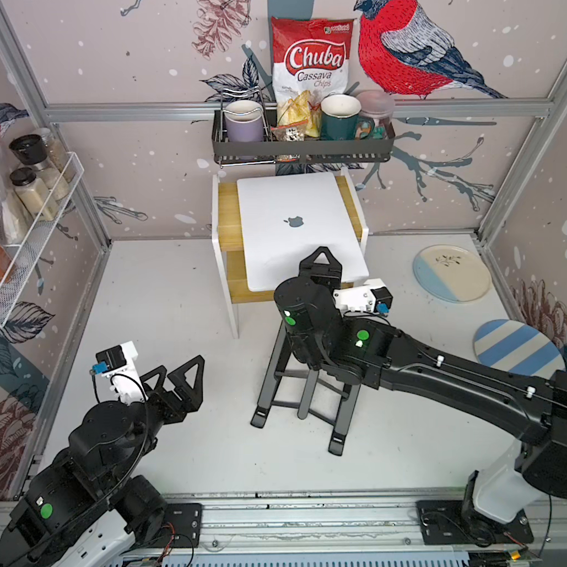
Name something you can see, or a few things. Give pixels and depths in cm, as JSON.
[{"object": "pink glass cup", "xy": [378, 105], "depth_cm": 86.1}, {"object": "beige spice jar", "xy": [32, 192], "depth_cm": 77.1}, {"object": "black lid spice jar", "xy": [31, 150], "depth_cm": 79.1}, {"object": "lilac mug", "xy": [243, 118], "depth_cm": 82.2}, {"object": "cream and blue plate", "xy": [447, 272], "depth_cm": 113.6}, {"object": "dark green mug", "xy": [340, 115], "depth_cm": 81.0}]
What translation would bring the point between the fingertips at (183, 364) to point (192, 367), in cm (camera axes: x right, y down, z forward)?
2.6, -0.9, -5.6
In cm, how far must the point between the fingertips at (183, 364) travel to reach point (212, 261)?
20.2
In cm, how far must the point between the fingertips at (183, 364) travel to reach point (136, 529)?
26.0
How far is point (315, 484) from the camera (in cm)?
79.8
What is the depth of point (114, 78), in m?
0.916
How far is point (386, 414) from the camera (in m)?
0.870
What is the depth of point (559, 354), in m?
0.963
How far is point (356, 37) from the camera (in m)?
0.856
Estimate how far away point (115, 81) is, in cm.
91.9
